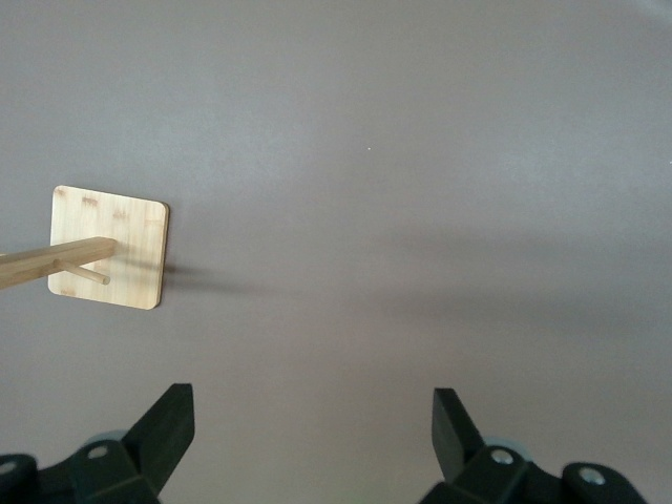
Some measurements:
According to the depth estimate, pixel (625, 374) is 63 cm from the camera.
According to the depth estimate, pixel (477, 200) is 59 cm from the camera.
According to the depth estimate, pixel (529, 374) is 63 cm from the camera.
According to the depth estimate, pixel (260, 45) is 55 cm from the camera.
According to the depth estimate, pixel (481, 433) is 64 cm from the camera.
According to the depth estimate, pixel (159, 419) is 13 cm from the camera.
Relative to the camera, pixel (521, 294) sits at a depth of 61 cm.
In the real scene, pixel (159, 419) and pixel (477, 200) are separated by 54 cm, point to point.
